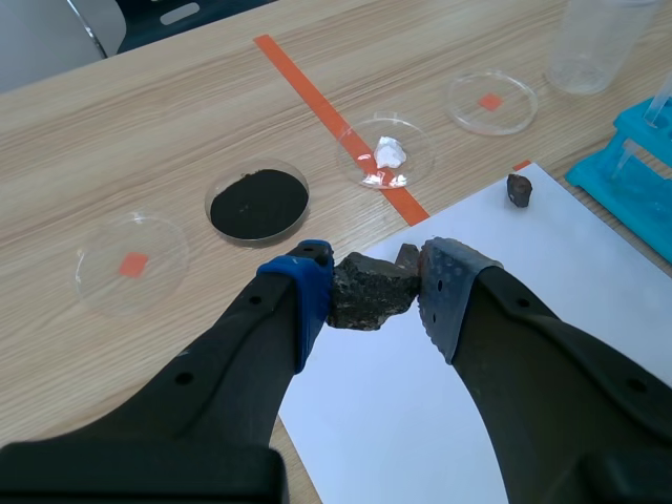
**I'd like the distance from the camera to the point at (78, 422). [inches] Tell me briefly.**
The depth is 10.5 inches.

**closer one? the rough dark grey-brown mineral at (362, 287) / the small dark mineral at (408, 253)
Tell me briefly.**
The nearer one is the rough dark grey-brown mineral.

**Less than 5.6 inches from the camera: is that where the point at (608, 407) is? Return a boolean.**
True

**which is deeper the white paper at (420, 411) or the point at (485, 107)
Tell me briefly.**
Probably the point at (485, 107).

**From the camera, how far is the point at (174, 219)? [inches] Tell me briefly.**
Its depth is about 13.9 inches.

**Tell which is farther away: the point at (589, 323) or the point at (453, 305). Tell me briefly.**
I'd go with the point at (589, 323).

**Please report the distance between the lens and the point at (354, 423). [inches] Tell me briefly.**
Its depth is about 10.3 inches.

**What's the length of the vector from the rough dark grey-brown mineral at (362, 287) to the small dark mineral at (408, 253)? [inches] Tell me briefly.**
Approximately 6.8 inches.

